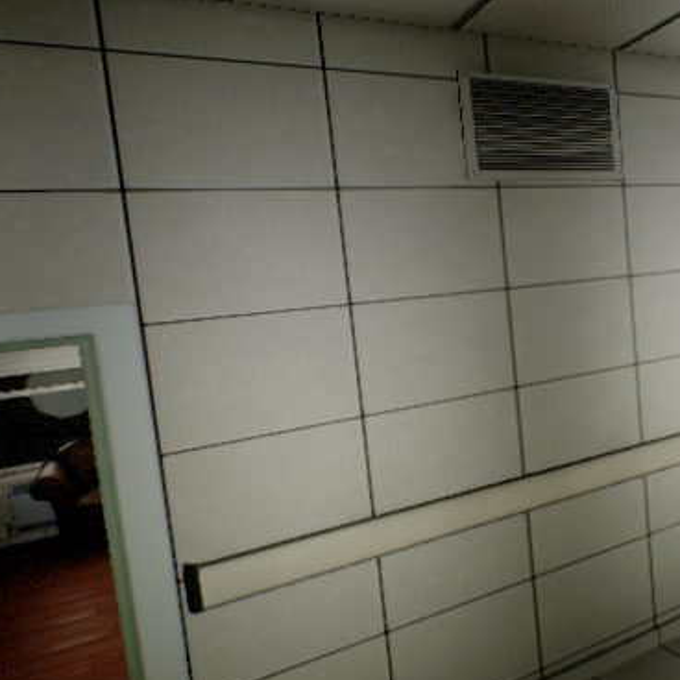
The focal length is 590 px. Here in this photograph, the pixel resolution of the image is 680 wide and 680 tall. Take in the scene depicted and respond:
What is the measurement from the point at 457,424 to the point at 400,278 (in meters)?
0.73

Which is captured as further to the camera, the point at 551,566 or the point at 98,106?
the point at 551,566

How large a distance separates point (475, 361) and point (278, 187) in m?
1.18

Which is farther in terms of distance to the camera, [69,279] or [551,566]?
[551,566]

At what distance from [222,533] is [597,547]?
198 cm

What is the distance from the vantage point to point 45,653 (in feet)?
13.9

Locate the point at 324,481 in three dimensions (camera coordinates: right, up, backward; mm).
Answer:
(-55, -598, -2511)

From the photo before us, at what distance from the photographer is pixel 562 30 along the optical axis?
2.72 metres

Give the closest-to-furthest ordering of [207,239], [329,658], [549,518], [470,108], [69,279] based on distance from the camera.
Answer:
[69,279], [207,239], [329,658], [470,108], [549,518]

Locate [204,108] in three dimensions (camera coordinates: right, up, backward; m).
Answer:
(-0.50, 0.88, -2.35)

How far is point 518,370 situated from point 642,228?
113cm

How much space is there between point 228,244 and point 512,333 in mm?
1389

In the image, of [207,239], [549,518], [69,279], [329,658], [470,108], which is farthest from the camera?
[549,518]

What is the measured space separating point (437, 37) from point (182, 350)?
1775 millimetres

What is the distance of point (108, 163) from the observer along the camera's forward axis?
2243 mm

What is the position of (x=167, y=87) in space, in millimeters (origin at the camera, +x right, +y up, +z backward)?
(-622, 930, -2303)

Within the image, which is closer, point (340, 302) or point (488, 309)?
point (340, 302)

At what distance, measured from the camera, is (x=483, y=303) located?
276 centimetres

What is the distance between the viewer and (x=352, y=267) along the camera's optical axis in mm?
2543

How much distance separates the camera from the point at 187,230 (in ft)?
7.65

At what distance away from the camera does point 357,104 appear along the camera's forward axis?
2.55 m

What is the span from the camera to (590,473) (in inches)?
115

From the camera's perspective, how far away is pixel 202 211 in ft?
7.70
